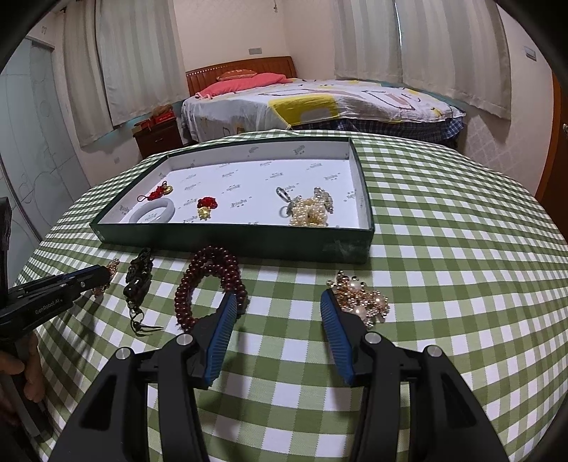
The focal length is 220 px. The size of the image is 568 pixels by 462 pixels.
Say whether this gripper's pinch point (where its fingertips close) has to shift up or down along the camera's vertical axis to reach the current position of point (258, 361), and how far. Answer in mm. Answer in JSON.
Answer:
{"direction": "down", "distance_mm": 35}

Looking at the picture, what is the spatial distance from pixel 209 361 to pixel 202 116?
4.855 ft

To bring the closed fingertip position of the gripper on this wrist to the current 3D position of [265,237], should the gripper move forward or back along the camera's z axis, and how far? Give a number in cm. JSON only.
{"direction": "forward", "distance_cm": 3.0}

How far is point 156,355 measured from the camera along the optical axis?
0.228ft

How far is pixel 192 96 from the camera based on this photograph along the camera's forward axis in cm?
185.1

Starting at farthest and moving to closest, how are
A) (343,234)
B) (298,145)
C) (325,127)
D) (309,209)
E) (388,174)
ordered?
(325,127)
(298,145)
(388,174)
(309,209)
(343,234)

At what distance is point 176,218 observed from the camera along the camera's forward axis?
244 mm

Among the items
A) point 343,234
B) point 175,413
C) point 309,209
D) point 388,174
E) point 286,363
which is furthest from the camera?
point 388,174

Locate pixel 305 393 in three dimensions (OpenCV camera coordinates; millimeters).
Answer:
(16, 84, 100)

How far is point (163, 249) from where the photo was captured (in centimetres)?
20.6

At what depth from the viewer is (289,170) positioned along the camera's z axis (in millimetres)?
292

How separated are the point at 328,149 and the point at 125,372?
335mm

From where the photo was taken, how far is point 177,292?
0.15 m

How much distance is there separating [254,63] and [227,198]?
2.76 m

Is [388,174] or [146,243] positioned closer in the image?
[146,243]

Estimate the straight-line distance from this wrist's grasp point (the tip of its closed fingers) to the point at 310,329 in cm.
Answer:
2.7

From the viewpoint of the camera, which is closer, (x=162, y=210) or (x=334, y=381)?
(x=334, y=381)

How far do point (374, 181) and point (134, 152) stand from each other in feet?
8.74

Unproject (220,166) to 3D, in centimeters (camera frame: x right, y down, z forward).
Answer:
(-9.5, -13.0, 34.3)

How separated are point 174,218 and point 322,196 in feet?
0.58

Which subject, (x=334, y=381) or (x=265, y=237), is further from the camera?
(x=265, y=237)

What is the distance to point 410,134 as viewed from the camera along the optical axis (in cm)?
76.6

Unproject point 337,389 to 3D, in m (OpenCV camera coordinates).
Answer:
(0.034, 0.082, 0.099)

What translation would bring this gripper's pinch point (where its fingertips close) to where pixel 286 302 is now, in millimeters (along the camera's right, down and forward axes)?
(6, 5, 18)

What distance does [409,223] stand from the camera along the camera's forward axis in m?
0.19

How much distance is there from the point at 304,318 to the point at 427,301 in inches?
3.63

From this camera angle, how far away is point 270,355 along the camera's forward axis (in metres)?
0.12
